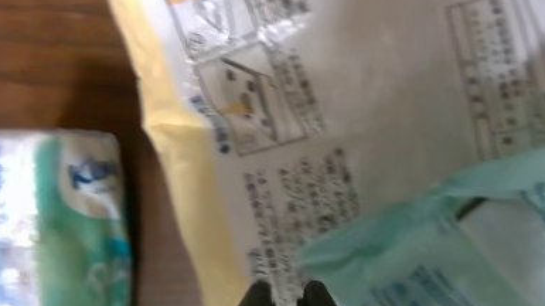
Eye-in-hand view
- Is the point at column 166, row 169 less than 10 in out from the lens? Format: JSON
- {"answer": true}
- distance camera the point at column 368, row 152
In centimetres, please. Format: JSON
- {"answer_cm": 11.5}
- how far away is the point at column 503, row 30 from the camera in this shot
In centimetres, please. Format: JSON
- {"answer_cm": 10.4}
